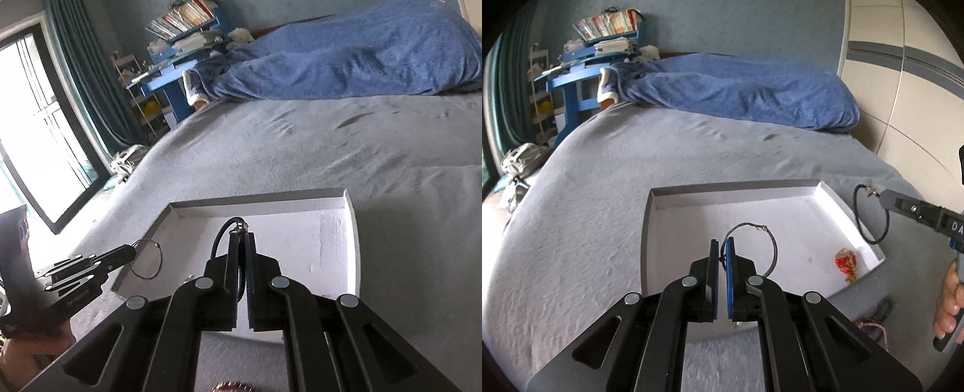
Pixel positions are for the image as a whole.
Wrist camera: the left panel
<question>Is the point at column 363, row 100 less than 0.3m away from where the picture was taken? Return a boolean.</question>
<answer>false</answer>
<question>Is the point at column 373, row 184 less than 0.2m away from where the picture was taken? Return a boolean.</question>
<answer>false</answer>
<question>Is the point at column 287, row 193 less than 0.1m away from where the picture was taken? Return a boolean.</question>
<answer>false</answer>
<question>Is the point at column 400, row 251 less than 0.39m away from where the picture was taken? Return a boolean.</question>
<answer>true</answer>
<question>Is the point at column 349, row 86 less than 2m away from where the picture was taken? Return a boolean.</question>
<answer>true</answer>
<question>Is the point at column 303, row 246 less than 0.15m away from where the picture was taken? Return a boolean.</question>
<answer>false</answer>
